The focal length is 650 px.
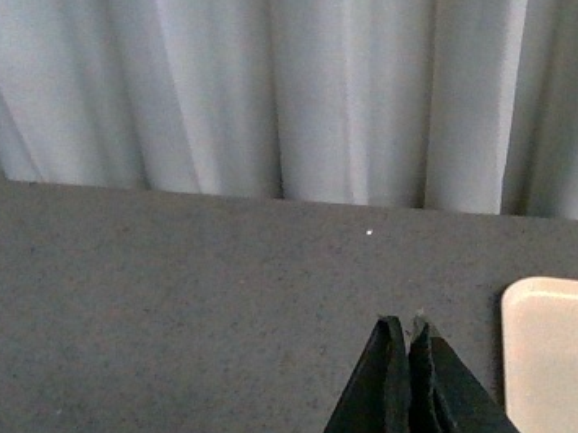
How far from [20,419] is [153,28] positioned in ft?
0.964

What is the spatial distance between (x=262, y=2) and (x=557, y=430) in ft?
1.232

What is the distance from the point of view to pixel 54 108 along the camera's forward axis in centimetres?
60.4

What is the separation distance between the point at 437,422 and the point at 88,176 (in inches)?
24.76

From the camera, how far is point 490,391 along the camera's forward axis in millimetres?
399

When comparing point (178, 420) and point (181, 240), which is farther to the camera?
point (181, 240)

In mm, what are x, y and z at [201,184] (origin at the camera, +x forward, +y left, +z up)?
(618, 81, 30)

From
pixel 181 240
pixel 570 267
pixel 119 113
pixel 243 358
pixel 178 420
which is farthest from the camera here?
pixel 119 113

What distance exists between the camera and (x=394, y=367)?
8.4 cm

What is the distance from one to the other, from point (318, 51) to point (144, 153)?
0.208 metres

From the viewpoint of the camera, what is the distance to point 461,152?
541mm

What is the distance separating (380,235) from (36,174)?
0.338 metres

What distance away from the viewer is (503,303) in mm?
455

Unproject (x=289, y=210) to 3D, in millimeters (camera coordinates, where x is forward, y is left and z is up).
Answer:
(598, -1, 5)

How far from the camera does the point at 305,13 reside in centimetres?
48.6

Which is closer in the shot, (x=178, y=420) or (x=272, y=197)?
(x=178, y=420)

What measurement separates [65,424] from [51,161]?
0.309 m

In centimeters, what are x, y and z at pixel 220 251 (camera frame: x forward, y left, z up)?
(54.5, 5.5, -2.9)

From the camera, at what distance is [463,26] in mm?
474

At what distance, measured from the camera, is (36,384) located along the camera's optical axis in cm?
42.5

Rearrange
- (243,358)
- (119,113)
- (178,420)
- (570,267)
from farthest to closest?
1. (119,113)
2. (570,267)
3. (243,358)
4. (178,420)

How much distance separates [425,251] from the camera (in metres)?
0.534

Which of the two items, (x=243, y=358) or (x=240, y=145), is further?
(x=240, y=145)
